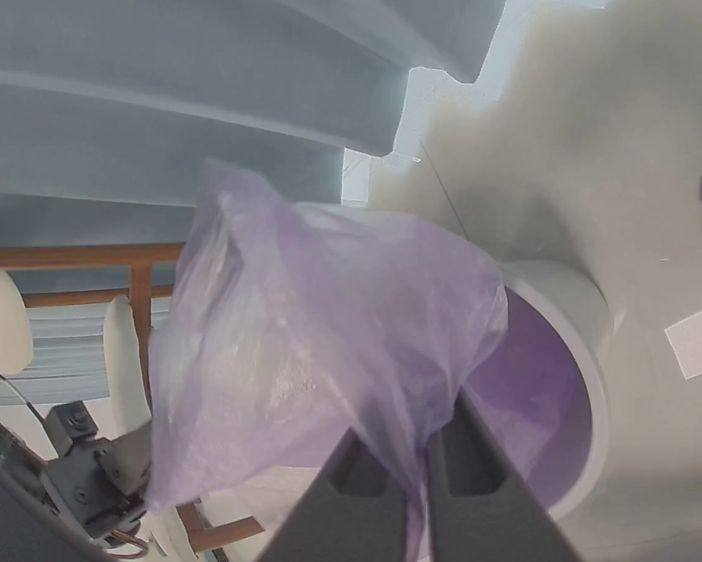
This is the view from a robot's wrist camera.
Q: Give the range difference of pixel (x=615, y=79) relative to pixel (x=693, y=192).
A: Pixel (x=615, y=79) is 3.4cm farther back.
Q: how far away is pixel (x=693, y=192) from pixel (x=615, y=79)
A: approx 16.7cm
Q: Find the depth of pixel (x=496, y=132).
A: Depth: 38.1cm.
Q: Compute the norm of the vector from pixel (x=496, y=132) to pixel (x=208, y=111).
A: Straight line: 37.4cm.
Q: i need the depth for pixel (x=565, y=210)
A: Estimated at 33.0cm.
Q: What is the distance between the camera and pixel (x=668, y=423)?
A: I'd estimate 25.8cm.
